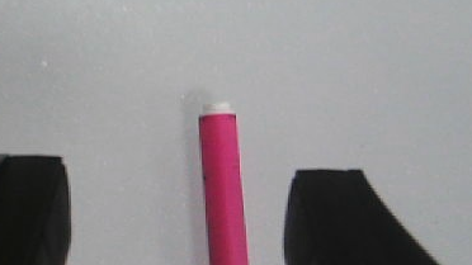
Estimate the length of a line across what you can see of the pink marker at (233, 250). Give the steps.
Real size ≈ 1.5 cm
Endpoints: (210, 252), (246, 249)
Apparent size = √((246 - 210)² + (252 - 249)²) = 36 px
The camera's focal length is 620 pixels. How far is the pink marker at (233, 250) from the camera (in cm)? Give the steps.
Depth = focal length · real size / apparent size = 620 · 1.5 / 36 = 25.8 cm
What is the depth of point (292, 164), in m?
0.26
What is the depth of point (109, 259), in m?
0.25
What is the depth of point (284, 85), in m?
0.27
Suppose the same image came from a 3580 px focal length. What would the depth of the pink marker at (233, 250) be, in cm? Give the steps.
Depth = focal length · real size / apparent size = 3580 · 1.5 / 36 = 149.2 cm
